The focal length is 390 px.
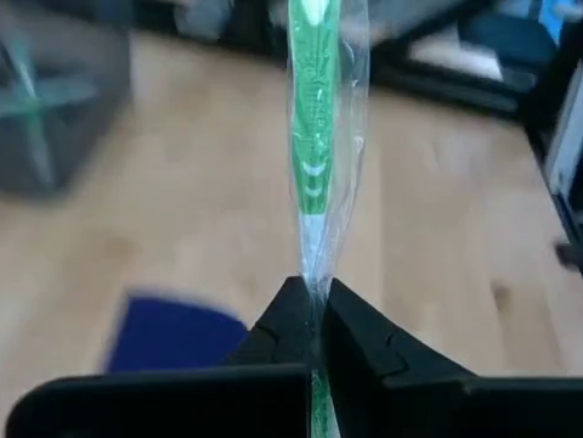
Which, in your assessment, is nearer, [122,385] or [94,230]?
[122,385]

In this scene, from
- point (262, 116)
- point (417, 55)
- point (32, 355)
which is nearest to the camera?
point (32, 355)

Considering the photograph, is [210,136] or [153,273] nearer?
[153,273]

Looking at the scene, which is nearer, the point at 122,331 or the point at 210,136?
the point at 122,331

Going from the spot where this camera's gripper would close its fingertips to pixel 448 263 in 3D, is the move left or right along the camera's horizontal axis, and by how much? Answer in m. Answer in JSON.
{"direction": "right", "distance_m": 0.123}

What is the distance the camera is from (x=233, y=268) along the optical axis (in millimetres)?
286

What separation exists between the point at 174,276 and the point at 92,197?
96mm

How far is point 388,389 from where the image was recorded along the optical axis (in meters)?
0.06

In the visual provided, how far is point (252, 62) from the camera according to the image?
18.11 inches

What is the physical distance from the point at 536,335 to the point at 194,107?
356 mm

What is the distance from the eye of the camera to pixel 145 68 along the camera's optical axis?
1.358 feet

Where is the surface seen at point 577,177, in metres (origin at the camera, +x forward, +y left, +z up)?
(0.468, -0.335, 0.049)

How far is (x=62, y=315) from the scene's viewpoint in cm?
24.0

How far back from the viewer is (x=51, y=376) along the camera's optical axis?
8.58 inches

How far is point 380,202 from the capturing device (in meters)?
0.36

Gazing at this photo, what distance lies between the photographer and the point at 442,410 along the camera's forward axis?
42 mm

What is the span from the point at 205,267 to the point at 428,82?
364mm

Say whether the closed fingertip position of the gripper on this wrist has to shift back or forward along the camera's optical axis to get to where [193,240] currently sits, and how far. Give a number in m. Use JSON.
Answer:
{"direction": "forward", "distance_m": 0.184}

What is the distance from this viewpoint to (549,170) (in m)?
0.42

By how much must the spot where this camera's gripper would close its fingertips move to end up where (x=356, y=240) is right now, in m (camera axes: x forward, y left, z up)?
(0.215, -0.046, 0.003)

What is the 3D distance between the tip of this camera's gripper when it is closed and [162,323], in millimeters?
172

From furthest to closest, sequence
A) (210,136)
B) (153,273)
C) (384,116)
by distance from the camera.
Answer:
(384,116) → (210,136) → (153,273)

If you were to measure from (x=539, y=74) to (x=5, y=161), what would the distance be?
0.54 metres

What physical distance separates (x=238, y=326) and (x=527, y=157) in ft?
1.25

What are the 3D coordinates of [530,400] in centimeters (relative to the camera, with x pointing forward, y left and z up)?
(3.6, -2.2, -1.6)

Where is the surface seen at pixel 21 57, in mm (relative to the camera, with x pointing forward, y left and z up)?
(363, 257, 153)

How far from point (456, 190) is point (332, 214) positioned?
1.075 ft
